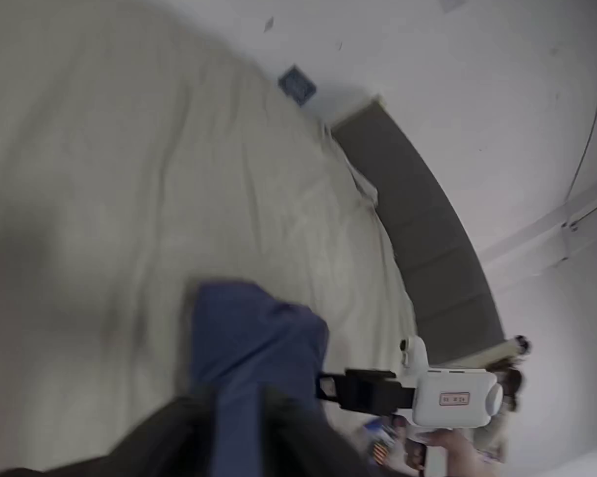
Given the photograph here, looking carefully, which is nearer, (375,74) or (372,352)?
(372,352)

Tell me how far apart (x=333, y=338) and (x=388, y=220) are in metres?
0.648

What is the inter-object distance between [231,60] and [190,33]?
0.482 feet

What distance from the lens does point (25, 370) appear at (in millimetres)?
93

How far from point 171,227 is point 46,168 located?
5.14 inches

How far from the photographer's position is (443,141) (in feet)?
5.575

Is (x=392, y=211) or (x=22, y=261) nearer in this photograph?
(x=22, y=261)

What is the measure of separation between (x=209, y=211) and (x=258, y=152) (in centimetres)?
23.4

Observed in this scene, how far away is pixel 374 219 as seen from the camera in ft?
3.218

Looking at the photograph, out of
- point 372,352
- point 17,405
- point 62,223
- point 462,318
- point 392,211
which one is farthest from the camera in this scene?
point 392,211

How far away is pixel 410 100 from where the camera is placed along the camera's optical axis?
4.464 feet

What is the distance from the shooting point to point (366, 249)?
78.7 cm

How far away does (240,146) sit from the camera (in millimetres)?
454

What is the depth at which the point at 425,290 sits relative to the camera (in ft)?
2.732

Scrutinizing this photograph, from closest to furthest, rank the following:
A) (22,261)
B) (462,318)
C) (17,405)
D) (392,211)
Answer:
(17,405) < (22,261) < (462,318) < (392,211)

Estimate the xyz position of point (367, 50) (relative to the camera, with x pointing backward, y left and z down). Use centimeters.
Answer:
(-106.8, -34.6, -84.5)

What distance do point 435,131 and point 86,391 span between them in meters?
1.980

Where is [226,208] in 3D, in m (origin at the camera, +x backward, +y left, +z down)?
(-0.339, 0.089, -0.038)

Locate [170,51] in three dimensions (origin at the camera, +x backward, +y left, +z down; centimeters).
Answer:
(-43.0, 22.7, -37.9)

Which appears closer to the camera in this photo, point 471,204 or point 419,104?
point 419,104

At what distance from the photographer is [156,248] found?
8.80 inches

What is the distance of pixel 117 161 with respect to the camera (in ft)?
0.731

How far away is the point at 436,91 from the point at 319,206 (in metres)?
1.272
